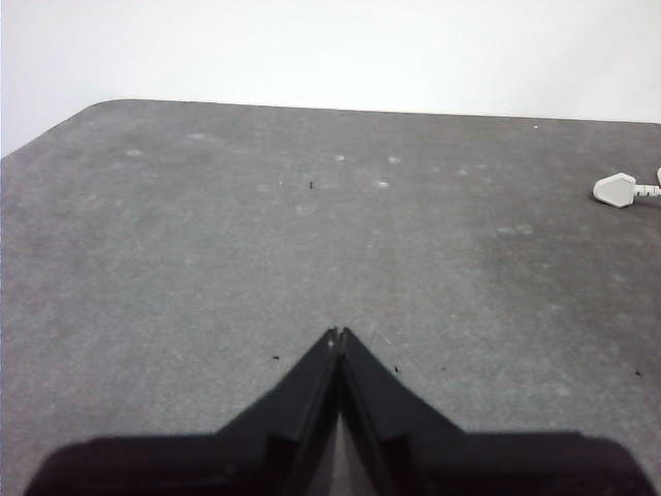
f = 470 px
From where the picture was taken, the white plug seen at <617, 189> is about 468 millimeters away.
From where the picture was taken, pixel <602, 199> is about 476 millimeters away.
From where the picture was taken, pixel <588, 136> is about 650 millimeters away.
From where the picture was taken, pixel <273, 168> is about 518 millimeters away.
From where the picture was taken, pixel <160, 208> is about 433 millimeters away.
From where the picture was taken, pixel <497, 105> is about 717 millimeters away.
